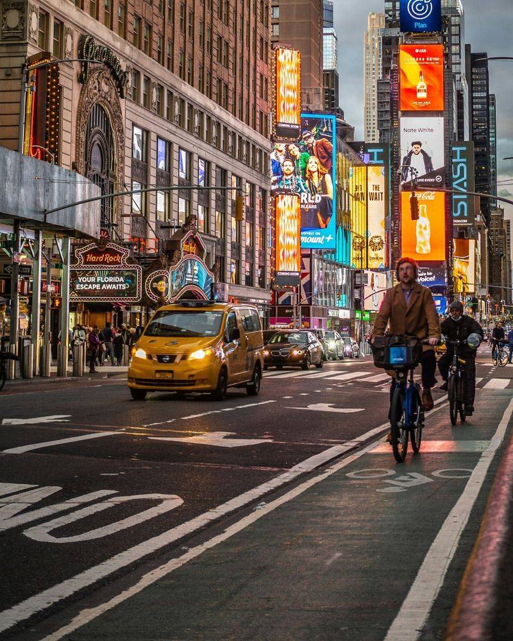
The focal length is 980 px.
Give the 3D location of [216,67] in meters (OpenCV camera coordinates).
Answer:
(-2.92, -18.46, 71.31)

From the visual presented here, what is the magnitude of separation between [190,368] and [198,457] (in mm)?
8825

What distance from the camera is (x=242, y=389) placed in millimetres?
24984

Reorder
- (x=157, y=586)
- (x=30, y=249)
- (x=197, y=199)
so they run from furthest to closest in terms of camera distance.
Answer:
(x=197, y=199) > (x=30, y=249) > (x=157, y=586)

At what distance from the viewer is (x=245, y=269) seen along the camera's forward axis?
7894 centimetres

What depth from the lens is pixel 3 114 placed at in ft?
142

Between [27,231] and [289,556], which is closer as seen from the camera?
[289,556]

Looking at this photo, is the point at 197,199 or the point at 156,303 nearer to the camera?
the point at 156,303

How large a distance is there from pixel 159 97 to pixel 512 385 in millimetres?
38941

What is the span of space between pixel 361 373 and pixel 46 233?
40.4ft

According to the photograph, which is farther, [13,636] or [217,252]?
[217,252]

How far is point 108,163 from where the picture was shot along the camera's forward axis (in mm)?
51844

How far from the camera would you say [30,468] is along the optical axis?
9586 millimetres

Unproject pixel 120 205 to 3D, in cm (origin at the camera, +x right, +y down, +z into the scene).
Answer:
(-734, -620, 5262)

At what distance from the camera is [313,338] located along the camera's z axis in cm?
4059

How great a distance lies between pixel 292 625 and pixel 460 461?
20.2 ft

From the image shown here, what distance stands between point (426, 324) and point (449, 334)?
3952mm

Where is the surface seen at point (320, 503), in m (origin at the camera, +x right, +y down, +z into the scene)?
(0.51, 1.46, 7.77)

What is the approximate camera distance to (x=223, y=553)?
5.96m

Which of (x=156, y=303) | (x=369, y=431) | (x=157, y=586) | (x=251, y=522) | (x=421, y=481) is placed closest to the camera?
(x=157, y=586)

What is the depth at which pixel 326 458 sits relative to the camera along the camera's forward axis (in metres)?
10.8

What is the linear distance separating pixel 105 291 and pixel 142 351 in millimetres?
21041

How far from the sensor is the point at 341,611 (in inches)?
179
